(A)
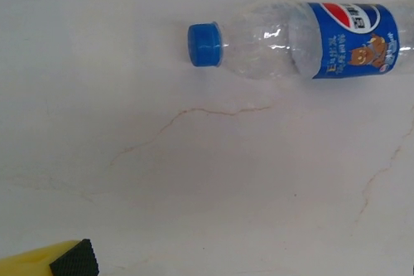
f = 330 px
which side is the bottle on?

Right

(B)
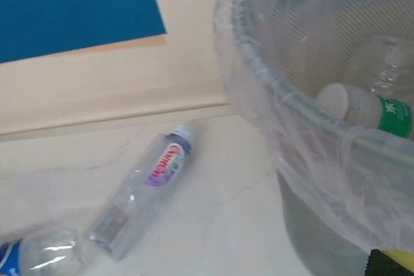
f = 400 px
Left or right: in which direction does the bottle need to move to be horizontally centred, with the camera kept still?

Right

